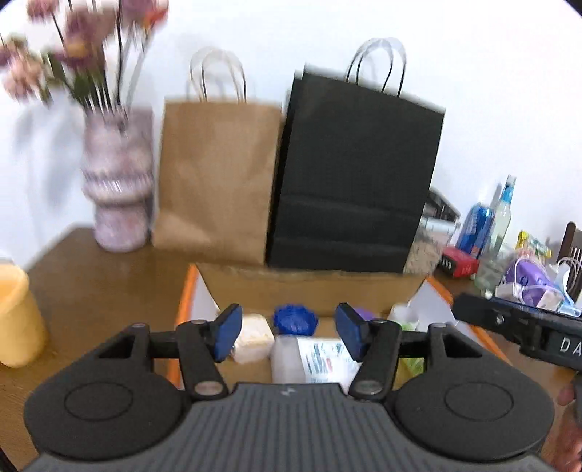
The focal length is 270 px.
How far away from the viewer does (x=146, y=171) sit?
39.2 cm

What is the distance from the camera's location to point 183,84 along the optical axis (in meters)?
0.399

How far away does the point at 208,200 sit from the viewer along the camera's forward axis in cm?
43.3

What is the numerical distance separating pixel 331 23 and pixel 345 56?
74 mm

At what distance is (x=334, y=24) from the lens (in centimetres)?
37.5

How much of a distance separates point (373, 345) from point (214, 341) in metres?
0.057

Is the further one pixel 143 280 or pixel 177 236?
pixel 177 236

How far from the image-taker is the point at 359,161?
395 millimetres

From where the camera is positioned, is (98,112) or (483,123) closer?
(98,112)

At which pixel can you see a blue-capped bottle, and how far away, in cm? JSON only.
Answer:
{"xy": [291, 349], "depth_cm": 24.4}

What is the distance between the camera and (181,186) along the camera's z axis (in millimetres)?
430

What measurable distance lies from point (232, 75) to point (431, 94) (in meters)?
0.400

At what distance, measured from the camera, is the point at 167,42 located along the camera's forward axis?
0.356 m

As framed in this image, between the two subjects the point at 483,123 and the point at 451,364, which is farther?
the point at 483,123

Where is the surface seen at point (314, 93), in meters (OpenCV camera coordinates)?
(0.035, -0.215, 0.348)

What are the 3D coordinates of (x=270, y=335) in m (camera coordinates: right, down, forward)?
(-0.020, 0.097, 0.272)

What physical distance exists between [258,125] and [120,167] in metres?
0.228

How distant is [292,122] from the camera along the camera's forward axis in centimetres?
36.6
